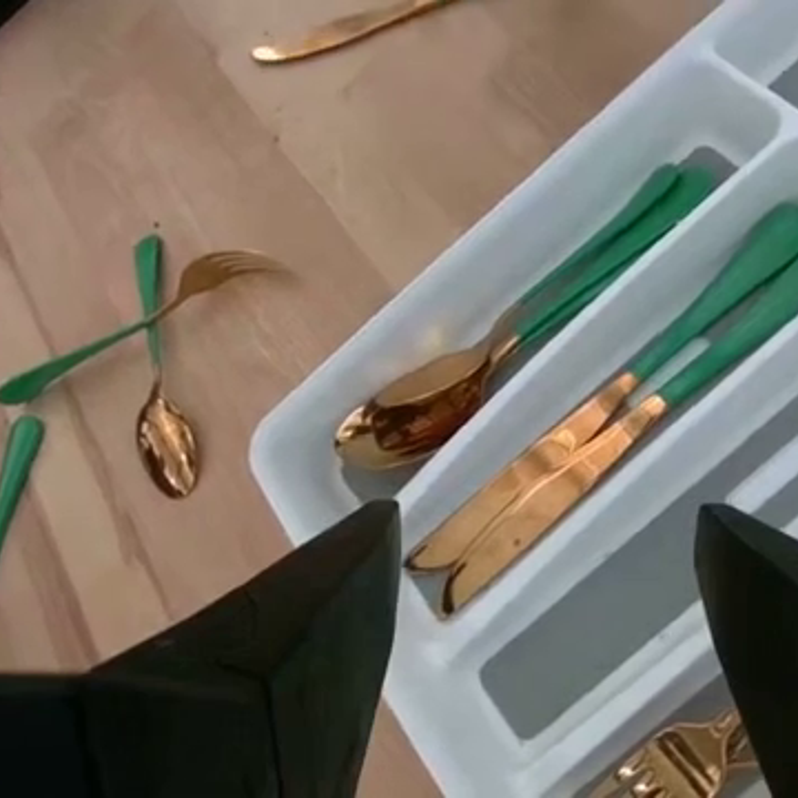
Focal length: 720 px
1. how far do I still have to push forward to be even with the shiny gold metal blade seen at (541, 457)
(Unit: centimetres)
The shiny gold metal blade seen at (541, 457): 18.2 cm.
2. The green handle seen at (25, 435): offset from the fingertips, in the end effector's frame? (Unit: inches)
The TCP reaches the green handle seen at (25, 435) after a tool-frame translation of 11.1 in to the left, 4.3 in down and 11.4 in forward.
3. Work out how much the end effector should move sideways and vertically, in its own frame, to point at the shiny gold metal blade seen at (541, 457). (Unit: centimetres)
To center the shiny gold metal blade seen at (541, 457) on the tool axis, the gripper moves 1.4 cm to the right and 7.4 cm down.
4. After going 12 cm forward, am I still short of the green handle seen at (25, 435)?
yes
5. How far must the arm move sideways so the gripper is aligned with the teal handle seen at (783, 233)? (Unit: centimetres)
Roughly 11.4 cm to the right.
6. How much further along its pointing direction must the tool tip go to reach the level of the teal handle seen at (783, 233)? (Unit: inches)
8.2 in forward.
